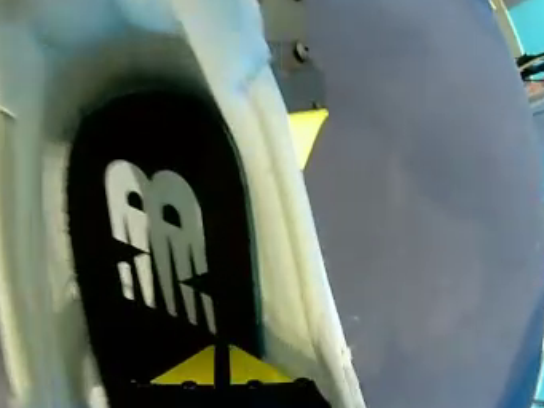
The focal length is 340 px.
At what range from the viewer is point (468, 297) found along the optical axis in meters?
0.197

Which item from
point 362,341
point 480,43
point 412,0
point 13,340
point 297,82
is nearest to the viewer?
point 13,340

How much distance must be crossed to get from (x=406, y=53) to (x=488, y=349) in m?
0.223

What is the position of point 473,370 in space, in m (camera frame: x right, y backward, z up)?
(0.158, -0.200, -0.121)

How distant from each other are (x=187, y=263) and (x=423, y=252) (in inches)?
5.57

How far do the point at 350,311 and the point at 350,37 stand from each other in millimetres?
153

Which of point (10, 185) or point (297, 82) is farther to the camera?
point (297, 82)

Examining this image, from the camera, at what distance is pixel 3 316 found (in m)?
0.052

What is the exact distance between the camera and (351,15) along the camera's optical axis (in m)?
0.181

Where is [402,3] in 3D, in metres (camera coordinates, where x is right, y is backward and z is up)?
(0.098, -0.197, 0.141)

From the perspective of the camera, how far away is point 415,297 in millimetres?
181

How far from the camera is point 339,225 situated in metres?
0.167

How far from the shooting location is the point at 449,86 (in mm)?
202

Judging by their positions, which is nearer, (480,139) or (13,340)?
(13,340)

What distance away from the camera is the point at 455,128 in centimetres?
20.0

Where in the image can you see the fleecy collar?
[19,306]

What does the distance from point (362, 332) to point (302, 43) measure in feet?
0.474

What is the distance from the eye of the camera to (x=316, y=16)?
6.79 inches

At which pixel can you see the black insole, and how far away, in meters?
(171, 195), 0.102 meters
